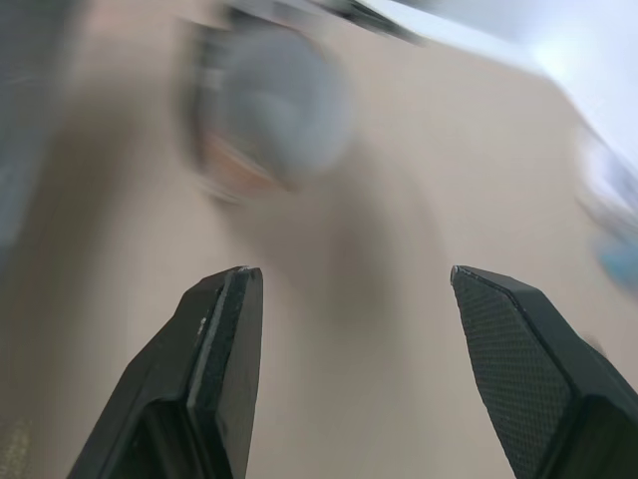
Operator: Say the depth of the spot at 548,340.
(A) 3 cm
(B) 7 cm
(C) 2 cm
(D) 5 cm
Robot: (B) 7 cm
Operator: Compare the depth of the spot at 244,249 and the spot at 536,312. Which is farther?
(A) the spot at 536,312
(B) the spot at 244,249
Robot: (B) the spot at 244,249
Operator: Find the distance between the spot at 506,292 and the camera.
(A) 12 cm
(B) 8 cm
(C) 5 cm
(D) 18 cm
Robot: (B) 8 cm
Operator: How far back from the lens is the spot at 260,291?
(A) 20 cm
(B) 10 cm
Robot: (B) 10 cm
